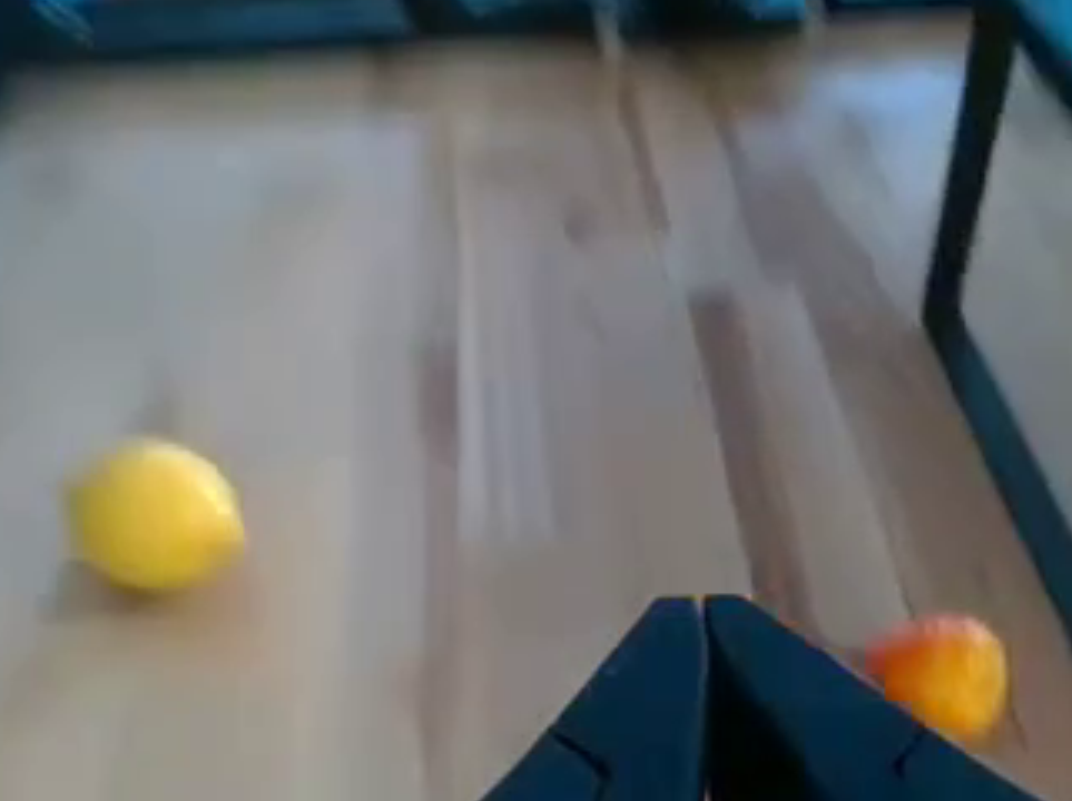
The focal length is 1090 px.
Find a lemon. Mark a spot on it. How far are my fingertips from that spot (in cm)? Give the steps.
Where the fingertips would meet: at (718, 633), depth ≈ 10.9 cm
Lemon: at (158, 515), depth ≈ 30.8 cm
Forward = object depth - fingertip depth = 30.8 - 10.9 = 19.9 cm
Right of the fingertips ≈ -14.0 cm
Down from the fingertips ≈ 0.1 cm
Straight-line distance = sqrt(forward^2 + right^2 + down^2) = sqrt(19.9^2 + (-14.0)^2 + 0.1^2) = 24.3 cm
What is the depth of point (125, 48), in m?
0.556
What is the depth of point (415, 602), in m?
0.324
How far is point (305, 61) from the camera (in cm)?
56.3
